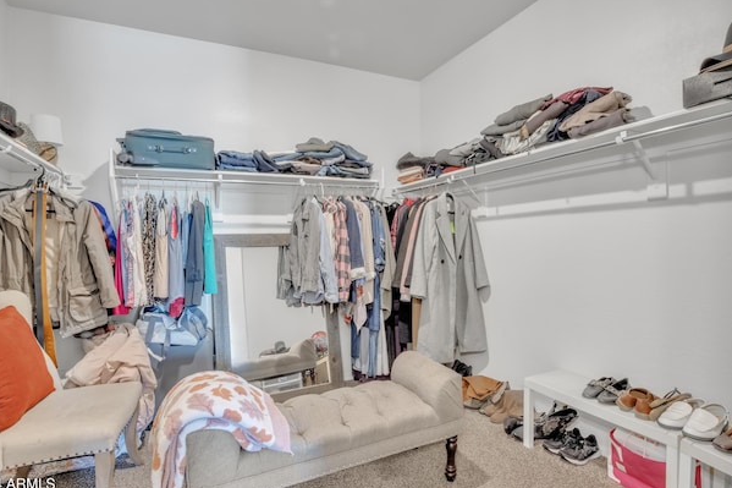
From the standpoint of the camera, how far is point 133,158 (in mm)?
2306

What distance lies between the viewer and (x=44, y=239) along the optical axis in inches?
78.9

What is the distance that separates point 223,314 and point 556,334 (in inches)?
86.4

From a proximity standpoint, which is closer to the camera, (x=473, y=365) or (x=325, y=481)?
(x=325, y=481)

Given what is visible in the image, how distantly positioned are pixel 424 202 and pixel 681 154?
145 cm

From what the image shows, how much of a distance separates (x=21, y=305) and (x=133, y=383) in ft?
2.10

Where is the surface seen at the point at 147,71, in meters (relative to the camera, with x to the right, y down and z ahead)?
(-1.53, -1.20, 2.64)

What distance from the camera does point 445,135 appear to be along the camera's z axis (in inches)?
129

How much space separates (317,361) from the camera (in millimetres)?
2894

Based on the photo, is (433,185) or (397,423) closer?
(397,423)

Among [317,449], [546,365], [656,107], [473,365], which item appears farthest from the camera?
[473,365]

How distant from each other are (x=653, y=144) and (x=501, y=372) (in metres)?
1.69

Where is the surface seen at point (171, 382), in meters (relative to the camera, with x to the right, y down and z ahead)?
(-1.35, 0.96, 2.61)

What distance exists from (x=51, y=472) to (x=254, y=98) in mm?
2631

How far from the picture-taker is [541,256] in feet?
7.93

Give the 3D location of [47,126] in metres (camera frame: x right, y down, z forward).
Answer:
(-1.86, -0.68, 2.18)

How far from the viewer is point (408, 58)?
3.14 m

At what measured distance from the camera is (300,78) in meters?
3.13

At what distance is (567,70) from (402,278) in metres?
1.65

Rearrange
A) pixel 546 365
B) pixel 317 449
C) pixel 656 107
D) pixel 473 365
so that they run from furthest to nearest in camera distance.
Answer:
1. pixel 473 365
2. pixel 546 365
3. pixel 656 107
4. pixel 317 449

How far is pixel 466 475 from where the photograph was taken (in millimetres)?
1889

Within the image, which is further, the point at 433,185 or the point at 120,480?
the point at 433,185

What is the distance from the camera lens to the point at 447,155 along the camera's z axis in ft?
9.24
